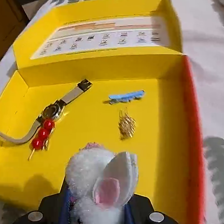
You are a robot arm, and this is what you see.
Camera-wise, the yellow box at 5,175 or the bed at 217,26, which is closer?
the yellow box

How far off is pixel 90,63 from whoever took this picture?
33.2cm

Tell me the distance from the viewpoint to pixel 182,9.
46.5cm

I want to know how far pixel 182,150 is from the camera.
24.2cm

Estimate the real-world distance between the yellow box at 5,175 and the bed at 217,26.
55.4cm

Estimate the distance between the camera and pixel 16,188.
25.1cm

how far between pixel 169,26 and pixel 212,207
35.1cm

